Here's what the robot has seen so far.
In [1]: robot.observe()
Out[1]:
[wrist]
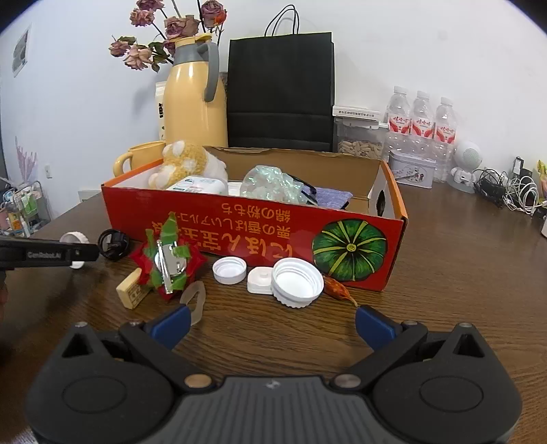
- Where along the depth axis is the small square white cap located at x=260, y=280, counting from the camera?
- Around 0.208 m.
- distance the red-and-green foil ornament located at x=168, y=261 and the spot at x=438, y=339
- Roughly 0.189 m.
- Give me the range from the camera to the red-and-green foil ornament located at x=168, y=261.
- Approximately 0.193 m.
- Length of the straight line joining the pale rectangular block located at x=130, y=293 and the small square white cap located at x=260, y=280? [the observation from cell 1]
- About 0.109 m, straight-line.
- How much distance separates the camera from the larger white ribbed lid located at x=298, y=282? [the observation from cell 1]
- Roughly 0.190 m.
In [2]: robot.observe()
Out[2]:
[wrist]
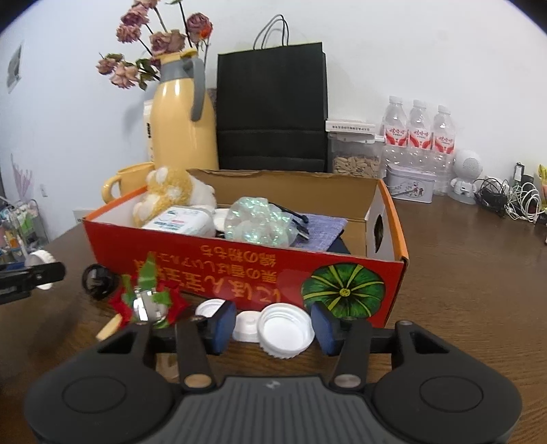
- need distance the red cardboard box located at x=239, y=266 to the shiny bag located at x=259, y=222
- About 0.053 m, straight-line.
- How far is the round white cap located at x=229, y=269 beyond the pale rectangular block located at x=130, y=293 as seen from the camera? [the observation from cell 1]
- Roughly 0.038 m farther from the camera.
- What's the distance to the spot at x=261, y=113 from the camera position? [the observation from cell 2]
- I'd say 0.510 m.
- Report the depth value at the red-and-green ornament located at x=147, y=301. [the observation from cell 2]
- About 0.173 m from the camera.
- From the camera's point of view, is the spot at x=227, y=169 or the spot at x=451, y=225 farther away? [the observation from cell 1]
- The more distant is the spot at x=227, y=169.
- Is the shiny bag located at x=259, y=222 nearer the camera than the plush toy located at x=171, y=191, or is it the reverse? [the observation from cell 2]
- The shiny bag is closest.
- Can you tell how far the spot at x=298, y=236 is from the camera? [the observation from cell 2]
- 0.254 m, roughly.
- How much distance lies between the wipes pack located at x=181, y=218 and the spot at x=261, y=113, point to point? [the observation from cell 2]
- They're about 0.377 m apart.
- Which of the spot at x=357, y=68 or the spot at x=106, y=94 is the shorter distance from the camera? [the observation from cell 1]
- Looks like the spot at x=357, y=68.
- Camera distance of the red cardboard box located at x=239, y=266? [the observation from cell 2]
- Maybe 0.186 m.
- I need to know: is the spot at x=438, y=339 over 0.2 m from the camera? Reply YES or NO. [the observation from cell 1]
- NO
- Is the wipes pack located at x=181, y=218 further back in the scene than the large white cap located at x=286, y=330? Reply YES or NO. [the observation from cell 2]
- YES
